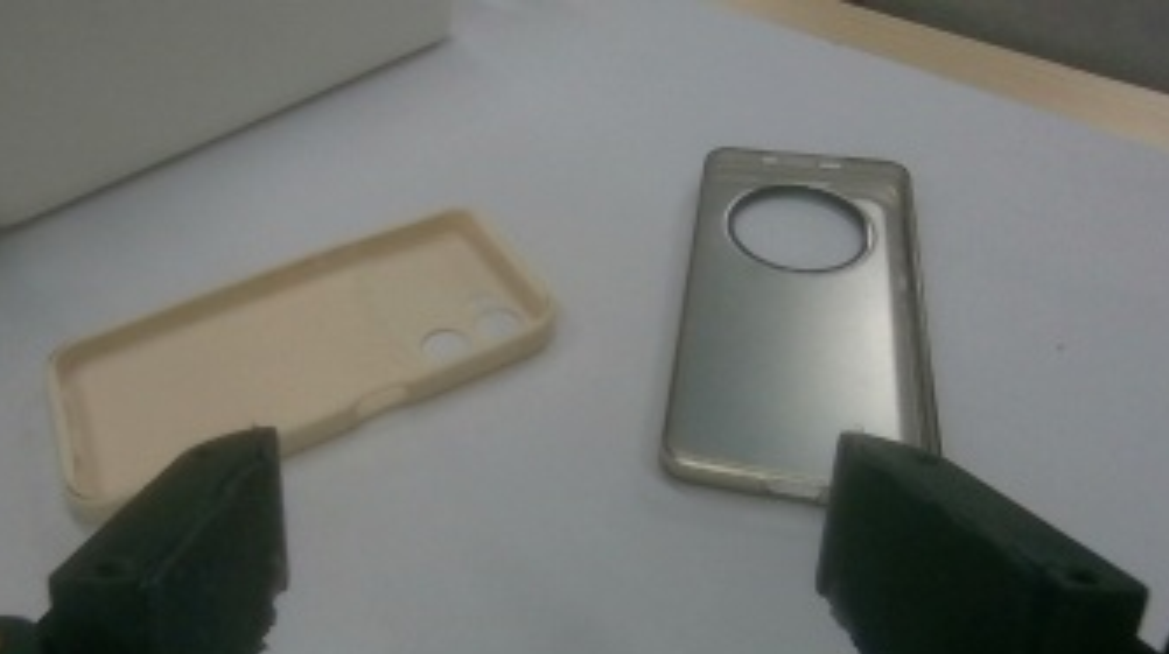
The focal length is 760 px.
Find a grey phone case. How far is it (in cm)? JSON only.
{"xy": [799, 316], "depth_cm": 25.9}
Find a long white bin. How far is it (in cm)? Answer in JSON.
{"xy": [127, 89], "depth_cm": 31.6}
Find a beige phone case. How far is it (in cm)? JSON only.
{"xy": [295, 344], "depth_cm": 26.8}
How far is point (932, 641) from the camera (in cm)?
7.9
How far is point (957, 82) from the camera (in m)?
0.34
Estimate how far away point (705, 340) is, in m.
0.26
